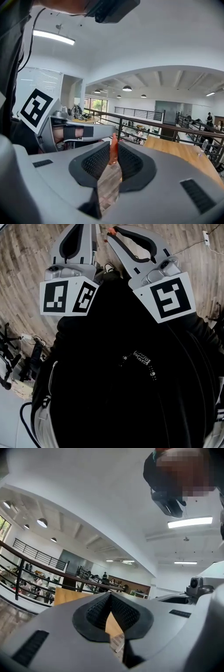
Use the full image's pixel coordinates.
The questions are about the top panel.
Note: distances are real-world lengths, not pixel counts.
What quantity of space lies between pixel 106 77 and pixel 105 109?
612.0 centimetres

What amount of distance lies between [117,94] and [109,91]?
1203 mm

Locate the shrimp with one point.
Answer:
(113, 147)

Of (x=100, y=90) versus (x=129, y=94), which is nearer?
(x=100, y=90)

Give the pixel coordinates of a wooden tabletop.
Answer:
[180, 153]

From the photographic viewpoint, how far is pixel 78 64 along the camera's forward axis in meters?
2.23

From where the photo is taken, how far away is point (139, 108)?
6472 millimetres

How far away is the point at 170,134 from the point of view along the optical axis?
3669 mm

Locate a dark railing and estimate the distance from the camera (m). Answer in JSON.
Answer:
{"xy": [171, 128], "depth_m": 0.899}

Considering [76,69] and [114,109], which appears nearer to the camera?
[76,69]

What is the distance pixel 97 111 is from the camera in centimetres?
234.2

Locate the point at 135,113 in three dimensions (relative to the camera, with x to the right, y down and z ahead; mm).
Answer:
(2500, 169, 6801)

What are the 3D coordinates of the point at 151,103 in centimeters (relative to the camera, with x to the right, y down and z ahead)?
(377.9, -76.5, 568.6)

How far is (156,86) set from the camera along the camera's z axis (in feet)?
16.74

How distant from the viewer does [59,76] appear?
188.2 cm

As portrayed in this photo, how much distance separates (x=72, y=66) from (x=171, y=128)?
3583 millimetres

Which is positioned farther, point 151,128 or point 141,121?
point 151,128

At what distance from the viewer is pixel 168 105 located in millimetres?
4793

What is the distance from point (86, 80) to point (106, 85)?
3.67m

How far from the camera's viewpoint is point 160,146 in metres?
0.73
